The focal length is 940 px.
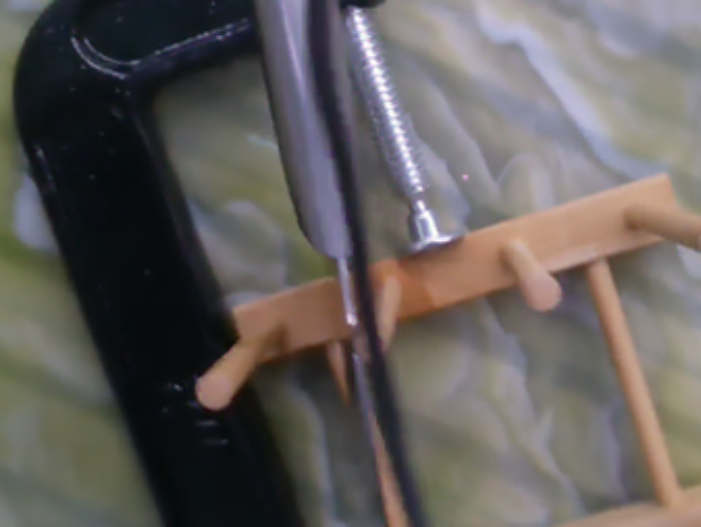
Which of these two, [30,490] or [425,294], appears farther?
[30,490]

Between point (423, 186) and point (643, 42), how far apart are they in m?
0.094

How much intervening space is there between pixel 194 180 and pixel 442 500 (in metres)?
0.149

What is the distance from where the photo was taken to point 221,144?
0.342 metres

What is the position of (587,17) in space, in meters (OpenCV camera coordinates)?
(0.083, -0.086, 0.330)

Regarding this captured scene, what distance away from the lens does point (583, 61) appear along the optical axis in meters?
0.332

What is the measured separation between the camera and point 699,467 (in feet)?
1.118

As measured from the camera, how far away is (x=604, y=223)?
318 millimetres

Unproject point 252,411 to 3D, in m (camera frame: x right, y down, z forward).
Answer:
(-0.036, 0.054, 0.343)

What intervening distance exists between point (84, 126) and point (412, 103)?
0.114 metres

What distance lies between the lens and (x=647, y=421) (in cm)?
32.4

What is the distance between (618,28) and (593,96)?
0.025 metres

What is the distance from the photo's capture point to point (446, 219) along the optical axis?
0.339 metres

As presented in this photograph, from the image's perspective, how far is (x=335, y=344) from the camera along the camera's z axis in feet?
1.105

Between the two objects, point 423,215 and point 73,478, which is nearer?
point 423,215

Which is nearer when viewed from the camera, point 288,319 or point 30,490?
point 288,319

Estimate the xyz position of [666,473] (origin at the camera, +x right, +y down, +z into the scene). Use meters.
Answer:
(0.111, 0.074, 0.324)

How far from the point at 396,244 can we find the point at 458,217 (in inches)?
0.98

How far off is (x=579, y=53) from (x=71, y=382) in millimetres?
219

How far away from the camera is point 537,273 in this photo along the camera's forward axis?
9.79 inches

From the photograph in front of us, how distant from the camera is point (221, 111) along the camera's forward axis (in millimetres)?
341
